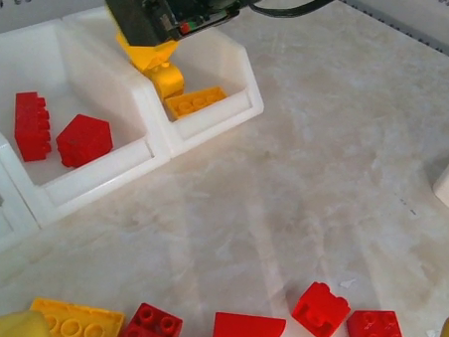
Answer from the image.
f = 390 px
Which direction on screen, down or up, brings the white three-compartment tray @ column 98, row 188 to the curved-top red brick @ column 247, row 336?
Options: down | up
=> down
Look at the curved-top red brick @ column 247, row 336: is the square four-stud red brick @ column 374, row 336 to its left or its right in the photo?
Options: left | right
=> right
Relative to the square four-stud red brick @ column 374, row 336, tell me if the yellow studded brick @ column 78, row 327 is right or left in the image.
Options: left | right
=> left
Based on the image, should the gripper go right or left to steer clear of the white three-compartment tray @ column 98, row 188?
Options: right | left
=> right
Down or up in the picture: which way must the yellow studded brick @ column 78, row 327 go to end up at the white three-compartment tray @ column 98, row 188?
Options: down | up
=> up
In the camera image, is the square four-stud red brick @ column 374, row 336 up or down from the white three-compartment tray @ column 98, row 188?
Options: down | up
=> down
